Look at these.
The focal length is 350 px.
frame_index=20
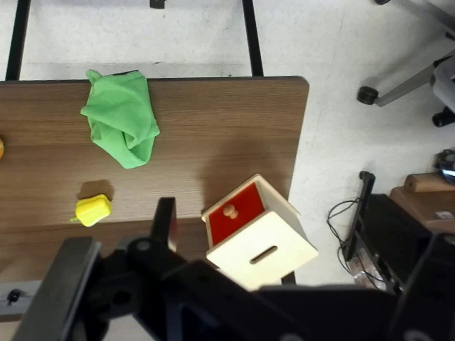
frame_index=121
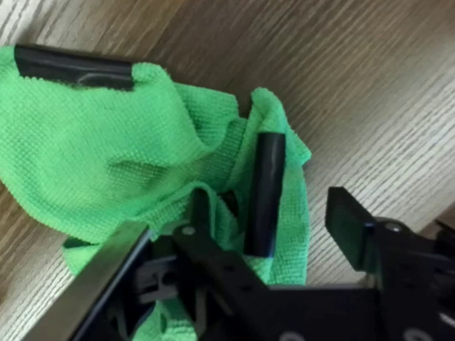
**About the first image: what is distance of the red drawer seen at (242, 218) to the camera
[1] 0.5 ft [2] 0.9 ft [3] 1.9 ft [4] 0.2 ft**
[3] 1.9 ft

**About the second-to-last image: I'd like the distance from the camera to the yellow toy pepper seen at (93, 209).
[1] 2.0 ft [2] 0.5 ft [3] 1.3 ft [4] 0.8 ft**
[1] 2.0 ft

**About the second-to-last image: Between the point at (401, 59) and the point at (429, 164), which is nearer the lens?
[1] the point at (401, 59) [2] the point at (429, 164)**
[1] the point at (401, 59)

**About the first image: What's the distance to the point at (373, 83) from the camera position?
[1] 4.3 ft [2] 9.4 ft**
[1] 4.3 ft

